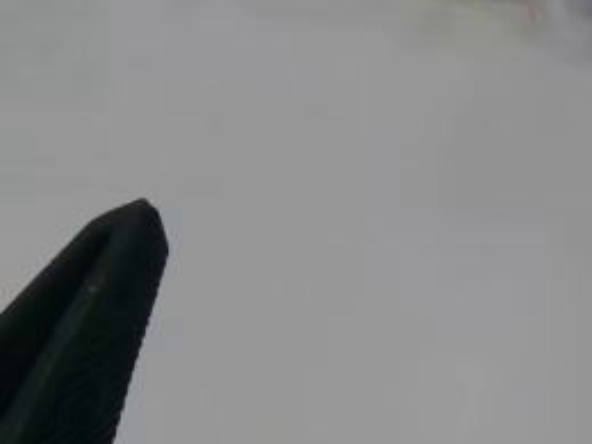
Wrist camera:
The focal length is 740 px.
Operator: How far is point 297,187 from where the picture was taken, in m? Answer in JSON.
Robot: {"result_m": 0.356}
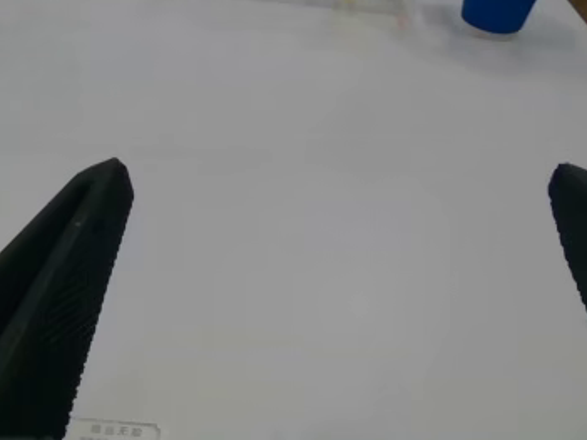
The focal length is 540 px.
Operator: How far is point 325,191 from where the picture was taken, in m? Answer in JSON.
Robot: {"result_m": 0.330}
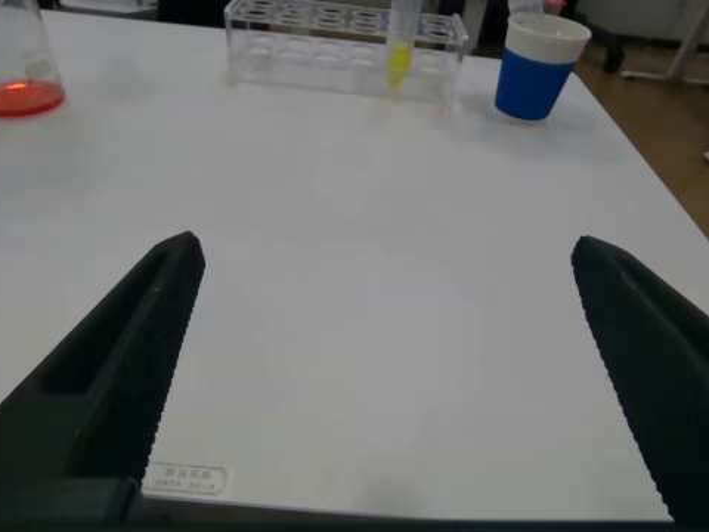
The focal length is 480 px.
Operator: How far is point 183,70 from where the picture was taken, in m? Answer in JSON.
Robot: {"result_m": 0.523}
